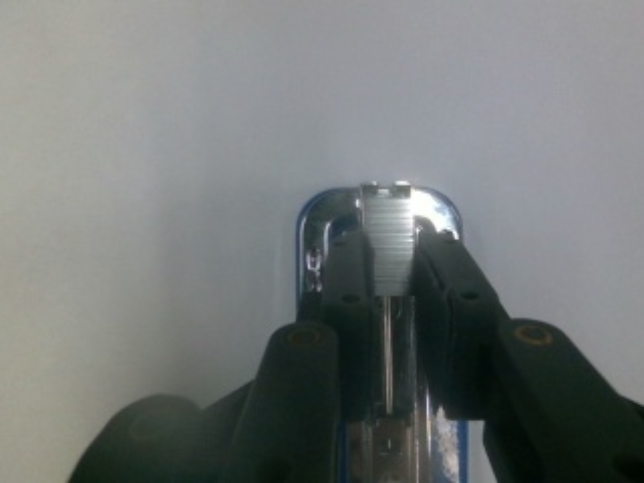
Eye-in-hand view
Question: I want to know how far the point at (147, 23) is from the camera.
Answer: 17.4 cm

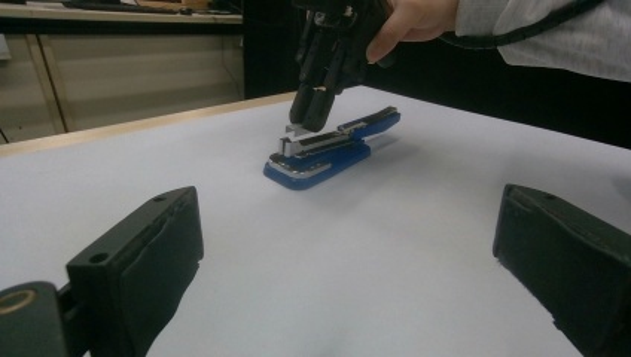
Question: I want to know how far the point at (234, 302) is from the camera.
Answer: 18.4 cm

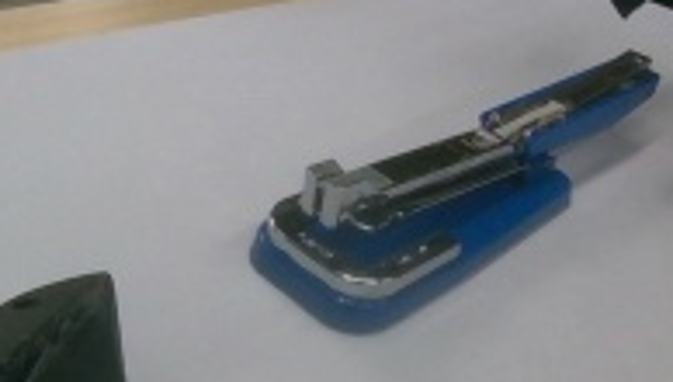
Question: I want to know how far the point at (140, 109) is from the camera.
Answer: 32.5 cm

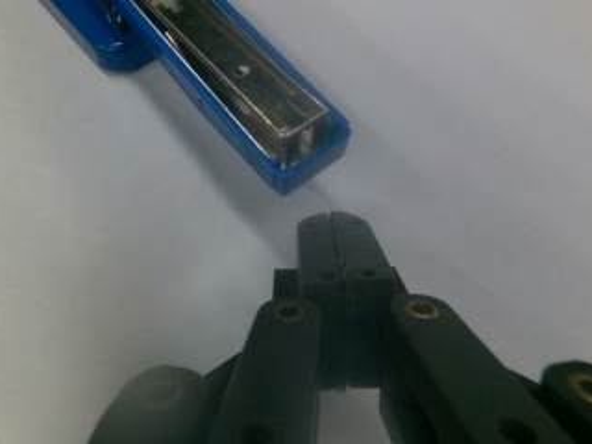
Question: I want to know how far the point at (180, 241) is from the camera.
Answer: 12.3 cm

